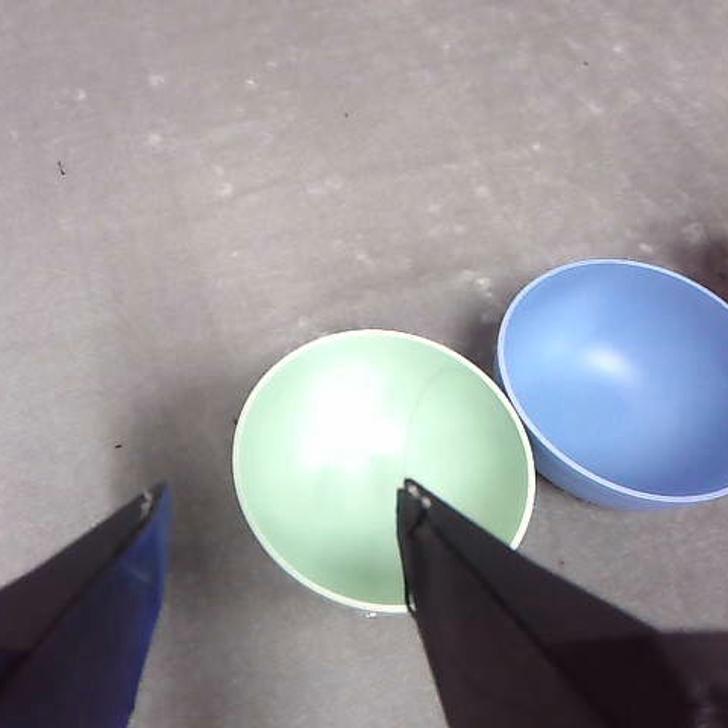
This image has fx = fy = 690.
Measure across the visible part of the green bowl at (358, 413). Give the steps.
Real size ≈ 14.4 cm
Edge pixels: (256, 534), (500, 392)
Apparent size = √((500 − 256)² + (534 − 392)²) = 282 px
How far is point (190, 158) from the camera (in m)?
0.55
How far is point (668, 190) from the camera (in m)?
0.53
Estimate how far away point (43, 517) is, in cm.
40.5
